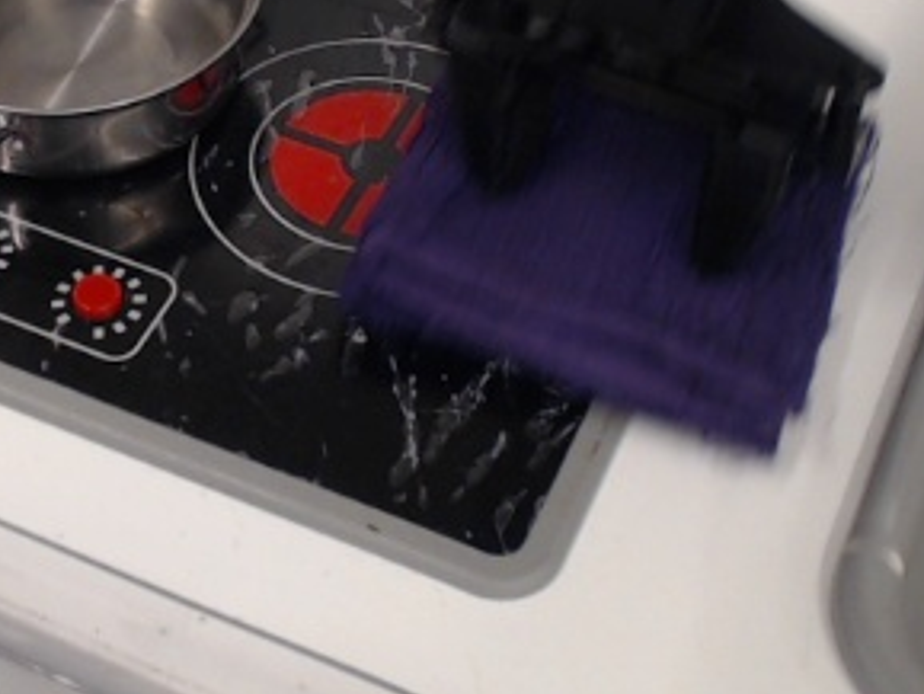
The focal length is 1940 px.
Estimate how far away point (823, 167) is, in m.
0.415
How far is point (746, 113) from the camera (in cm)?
41.9
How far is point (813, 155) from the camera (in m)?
0.414
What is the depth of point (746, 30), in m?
0.411
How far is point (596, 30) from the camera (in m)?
0.413
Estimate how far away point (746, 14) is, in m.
0.414
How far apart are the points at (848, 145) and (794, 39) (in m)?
0.026
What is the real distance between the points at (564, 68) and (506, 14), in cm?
1.9
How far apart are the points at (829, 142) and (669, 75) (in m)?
0.038
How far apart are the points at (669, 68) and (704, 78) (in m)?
0.008
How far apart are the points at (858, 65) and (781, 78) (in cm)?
1.6
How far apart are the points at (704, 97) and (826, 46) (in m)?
0.029
